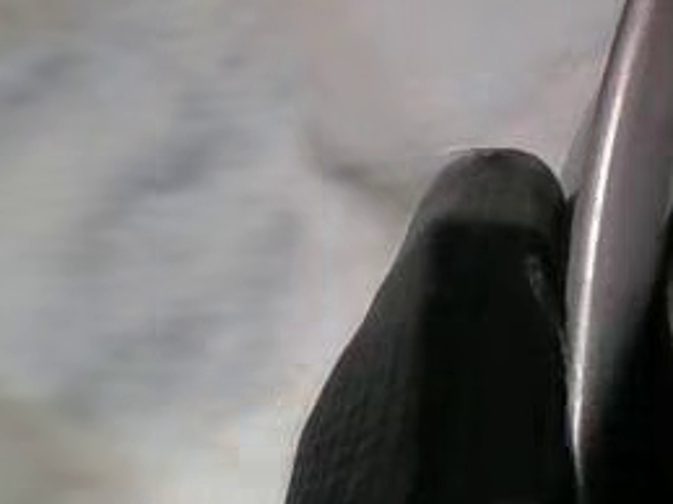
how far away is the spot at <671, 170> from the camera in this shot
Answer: About 7.0cm from the camera.
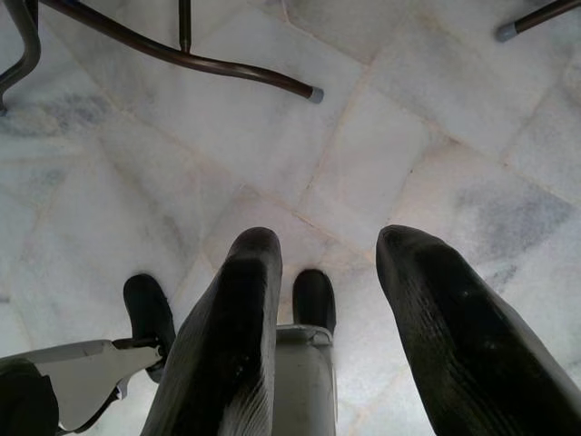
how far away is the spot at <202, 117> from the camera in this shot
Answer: About 68.6cm from the camera.
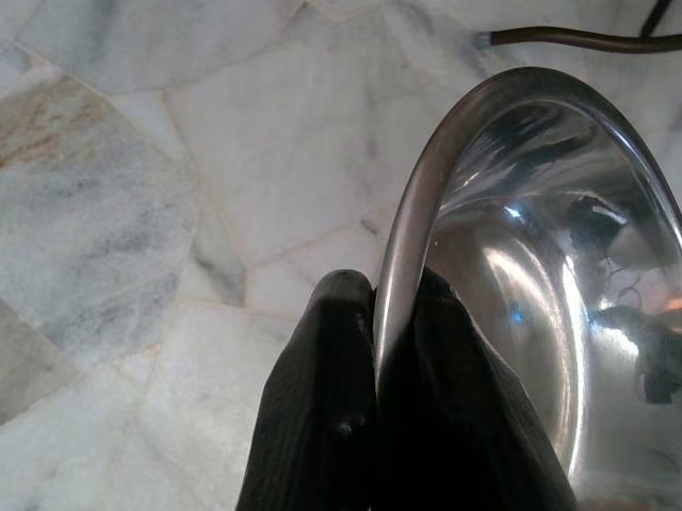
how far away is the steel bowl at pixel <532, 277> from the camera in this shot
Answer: About 17.0cm from the camera.
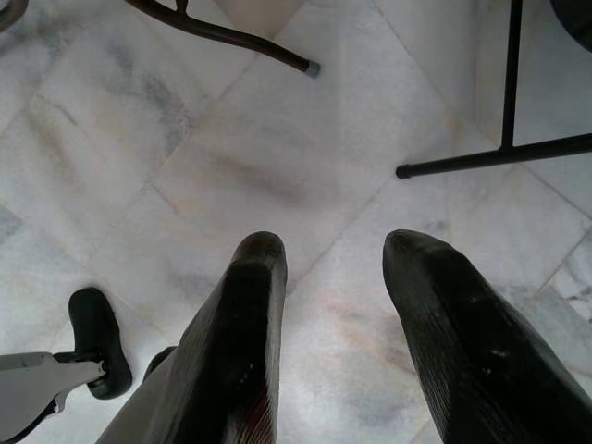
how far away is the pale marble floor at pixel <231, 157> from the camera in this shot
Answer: About 66.9cm from the camera.
